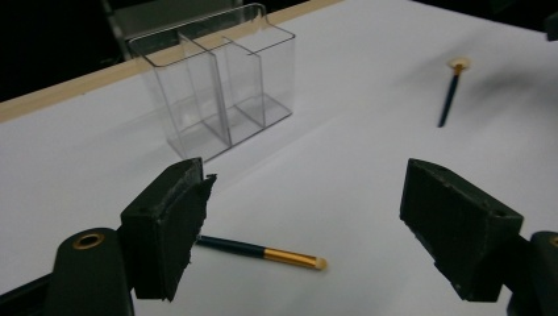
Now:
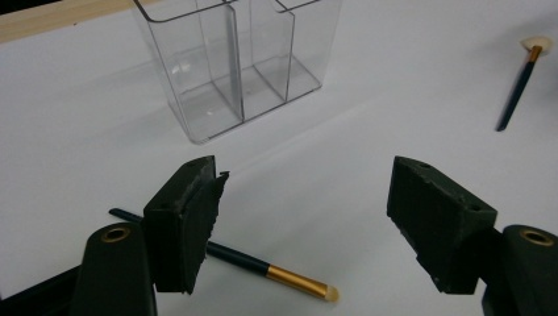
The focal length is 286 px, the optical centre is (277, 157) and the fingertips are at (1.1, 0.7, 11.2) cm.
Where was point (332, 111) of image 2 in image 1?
[303, 131]
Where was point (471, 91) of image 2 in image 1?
[413, 102]
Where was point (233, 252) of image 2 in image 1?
[231, 242]
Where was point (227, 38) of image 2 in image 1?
[211, 78]
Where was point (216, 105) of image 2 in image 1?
[208, 137]
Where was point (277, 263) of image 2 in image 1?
[271, 246]
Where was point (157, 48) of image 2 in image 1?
[160, 87]
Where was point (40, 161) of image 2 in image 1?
[60, 198]
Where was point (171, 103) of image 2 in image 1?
[171, 139]
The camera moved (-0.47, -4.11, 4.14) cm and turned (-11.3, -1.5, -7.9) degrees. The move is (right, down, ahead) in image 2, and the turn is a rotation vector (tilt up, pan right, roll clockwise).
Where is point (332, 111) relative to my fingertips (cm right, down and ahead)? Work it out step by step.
Same point in image 1: (303, 131)
Lens distortion: small
Corrected for the turn = (303, 131) rotated by (11.3, 1.5, 7.9) degrees = (319, 77)
Shift in y = 77 - 111 = -34 px
Pixels from centre = 77 - 157 = -80 px
Depth = (focal length × move down - pixels from centre × move ahead) / shift = (286 × (-4.11) - (-80) × 4.14) / (-34) = (-1175.46 - (-331.2)) / (-34) = -844.26 / (-34) = 24.8 cm
Right of the camera = (x - centre x) × depth / focal length = (332 - 277) × 24.8 / 286 = 4.8 cm
Down from the camera = (y - centre y) × depth / focal length = (111 - 157) × 24.8 / 286 = -4.0 cm
Offset = (right, down, depth) - fingertips = (4.8, -4.0, 24.8) - (1.1, 0.7, 11.2) = (3.7, -4.7, 13.6) cm
If I closed now, would that point be between the fingertips? no
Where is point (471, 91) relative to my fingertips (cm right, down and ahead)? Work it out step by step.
Same point in image 1: (413, 102)
Lens distortion: small
Corrected for the turn = (413, 102) rotated by (11.3, 1.5, 7.9) degrees = (441, 61)
Shift in x = 441 - 471 = -30 px
Pixels from centre = 441 - 277 = 164 px
Depth = (focal length × move right - pixels from centre × move ahead) / shift = (286 × (-0.47) - 164 × 4.14) / (-30) = (-134.42 - 678.96) / (-30) = -813.38 / (-30) = 27.1 cm
Right of the camera ≈ 18.6 cm
Down from the camera ≈ -6.3 cm
Offset = (right, down, depth) - fingertips = (18.6, -6.3, 27.1) - (1.1, 0.7, 11.2) = (17.5, -7.0, 15.9) cm
If I closed now, would that point be between the fingertips? no
